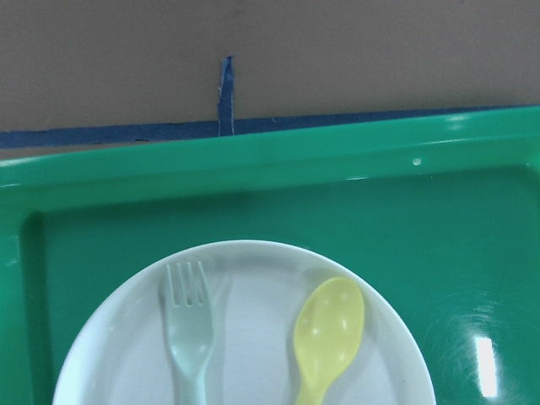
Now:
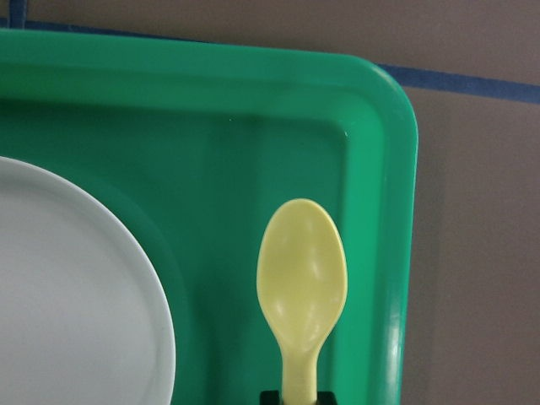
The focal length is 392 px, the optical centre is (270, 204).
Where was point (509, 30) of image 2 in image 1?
out of view
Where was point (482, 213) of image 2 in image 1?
out of view
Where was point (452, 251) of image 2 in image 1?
out of view
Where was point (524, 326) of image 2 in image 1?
out of view
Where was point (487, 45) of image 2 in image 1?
out of view
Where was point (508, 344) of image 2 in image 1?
out of view
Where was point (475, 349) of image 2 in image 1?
out of view
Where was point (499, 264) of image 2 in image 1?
out of view
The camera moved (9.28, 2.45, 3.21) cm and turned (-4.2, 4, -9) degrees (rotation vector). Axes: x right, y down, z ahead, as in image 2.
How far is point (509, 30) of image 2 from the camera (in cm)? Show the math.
Match in image 1: out of view, so can't triangulate
Estimated depth: about 20.5 cm
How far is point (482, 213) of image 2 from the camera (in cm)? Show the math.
Match in image 1: out of view, so can't triangulate
Estimated depth: about 21.2 cm
